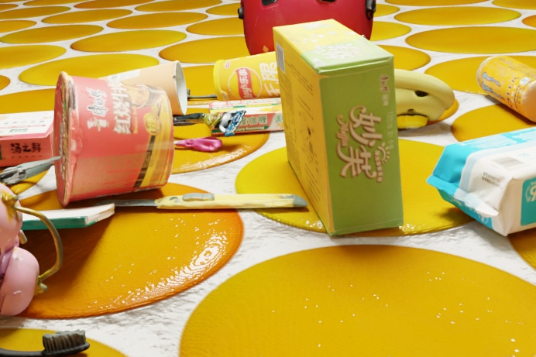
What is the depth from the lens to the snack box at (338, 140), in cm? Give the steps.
Opposite edges: (328, 19), (353, 233)
Physical size across the view ≈ 21.0 cm
Apparent size = √((353 − 328)² + (233 − 19)²) = 215 px
Focal length ≈ 710 px
Depth = focal length × physical size / apparent size = 710 × 21.0 / 215 = 69.3 cm
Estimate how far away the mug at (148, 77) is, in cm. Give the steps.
Opposite edges: (103, 78), (184, 78)
Physical size across the view ≈ 11.7 cm
Apparent size = 184 − 103 = 81 px
Depth = focal length × physical size / apparent size = 710 × 11.7 / 81 = 102.6 cm
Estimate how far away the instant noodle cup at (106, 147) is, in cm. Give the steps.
Opposite edges: (64, 71), (64, 206)
Physical size across the view ≈ 14.1 cm
Apparent size = 206 − 71 = 135 px
Depth = focal length × physical size / apparent size = 710 × 14.1 / 135 = 74.2 cm
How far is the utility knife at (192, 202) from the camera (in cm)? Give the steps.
Opposite edges: (100, 202), (307, 202)
Physical size across the view ≈ 20.5 cm
Apparent size = 307 − 100 = 207 px
Depth = focal length × physical size / apparent size = 710 × 20.5 / 207 = 70.3 cm
